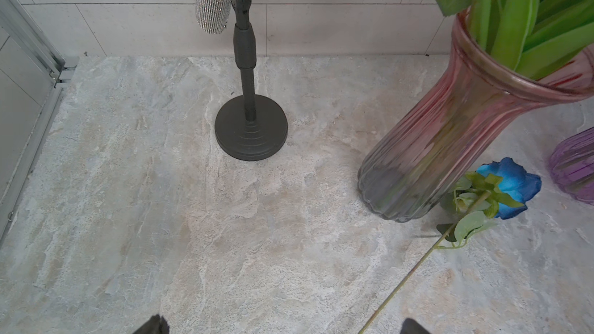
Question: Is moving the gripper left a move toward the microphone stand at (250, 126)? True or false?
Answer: true

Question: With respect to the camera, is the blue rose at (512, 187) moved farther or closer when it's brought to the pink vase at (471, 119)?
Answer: closer

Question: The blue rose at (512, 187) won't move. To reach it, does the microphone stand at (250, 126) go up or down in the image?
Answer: down

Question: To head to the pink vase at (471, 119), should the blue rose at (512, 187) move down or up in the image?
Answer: up

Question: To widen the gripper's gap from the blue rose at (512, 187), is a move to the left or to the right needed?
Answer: left

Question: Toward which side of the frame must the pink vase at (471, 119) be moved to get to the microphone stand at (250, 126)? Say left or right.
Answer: left

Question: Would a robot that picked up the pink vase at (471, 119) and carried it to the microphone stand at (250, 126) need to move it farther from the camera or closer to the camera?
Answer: farther

